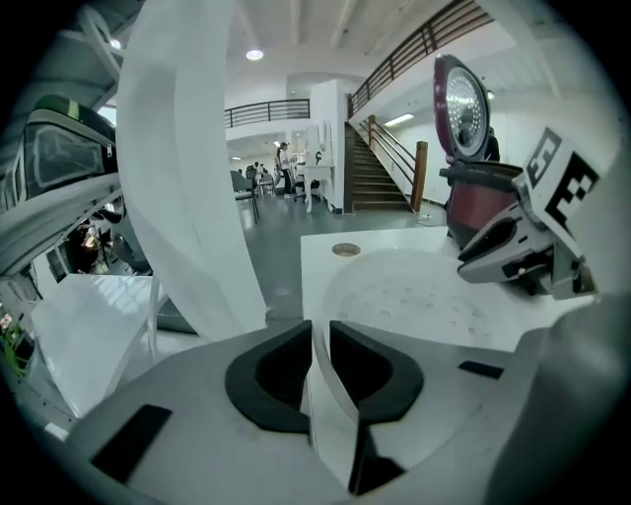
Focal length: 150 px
Of the point at <421, 194> and the point at <204, 184>, the one in front from the camera's view is the point at <204, 184>.
The z-distance from the camera to the point at <432, 146> is 2.59 m.
Of the point at <231, 254> and the point at <245, 165>, the more distant from the viewpoint is the point at <245, 165>.
In camera coordinates, the point at <377, 176> has a depth of 2.80 m.
From the lens, the point at <265, 146> is about 4.40 m away.
Taking depth into account, the point at <265, 146> and the point at <245, 165> are 0.96 m apart.
